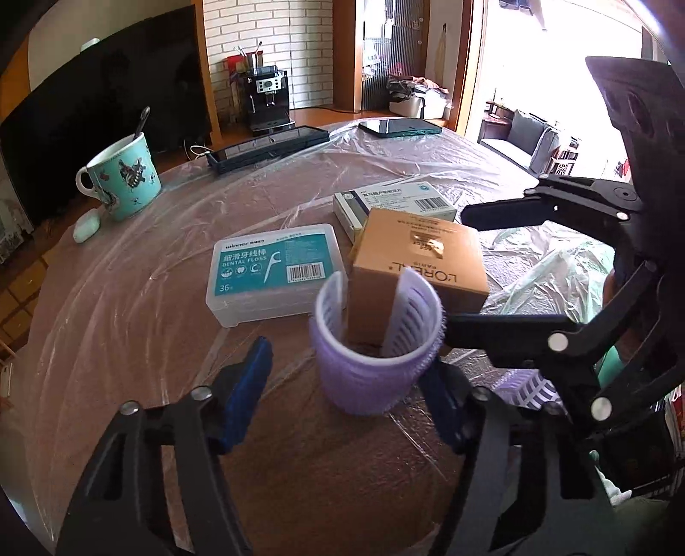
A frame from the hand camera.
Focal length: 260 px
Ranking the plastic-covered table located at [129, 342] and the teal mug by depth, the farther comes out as the teal mug.
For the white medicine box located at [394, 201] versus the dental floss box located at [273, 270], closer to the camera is the dental floss box.
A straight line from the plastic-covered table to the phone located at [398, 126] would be 45.2 cm long.
